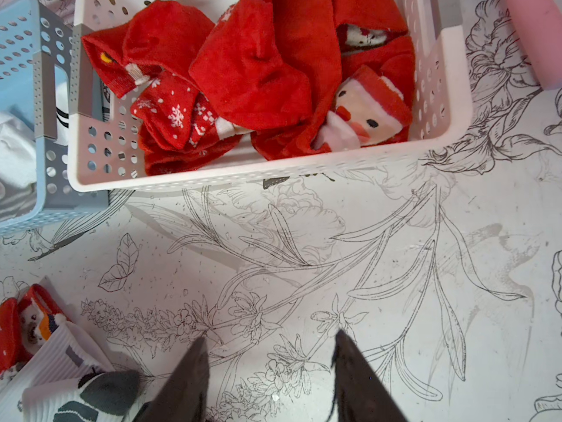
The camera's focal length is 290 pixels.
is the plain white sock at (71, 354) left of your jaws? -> yes
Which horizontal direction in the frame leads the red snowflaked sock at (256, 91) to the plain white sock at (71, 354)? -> left
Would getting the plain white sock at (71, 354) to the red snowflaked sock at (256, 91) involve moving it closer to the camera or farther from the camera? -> closer
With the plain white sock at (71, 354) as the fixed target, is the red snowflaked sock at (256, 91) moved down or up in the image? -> down
